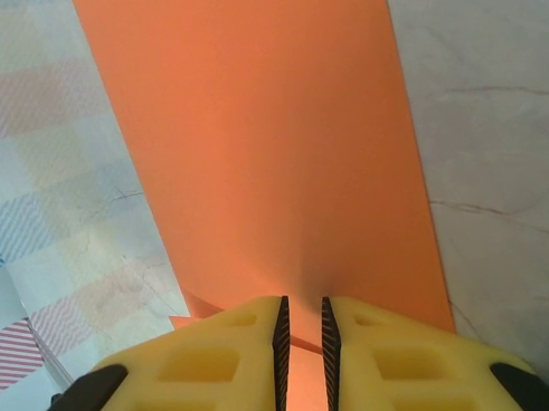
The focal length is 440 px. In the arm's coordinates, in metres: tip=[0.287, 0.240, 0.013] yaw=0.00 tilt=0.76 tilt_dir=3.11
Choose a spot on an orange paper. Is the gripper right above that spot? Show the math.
Orange paper: at (236, 25)
Going straight down, the gripper lands at: (319, 308)
Offset right in the image ≈ -0.021 m
Offset up in the image ≈ 0.058 m
Image right, in the arm's axes = (cos(yaw), sin(yaw)) = (cos(0.00), sin(0.00)) = (1.000, 0.000)
Image up, in the arm's axes = (-sin(yaw), cos(yaw)) = (0.000, 1.000)
Move = offset right × image right + offset up × image up = -0.021 × (1.000, 0.000) + 0.058 × (0.000, 1.000) = (-0.021, 0.058) m
Goal = tip + move = (0.287, 0.240) + (-0.021, 0.058) = (0.266, 0.298) m
Length of the move = √((-0.021)² + 0.058²) = 0.062 m
Lined up (within 0.02 m)? 0.062 ≥ 0.02, so no
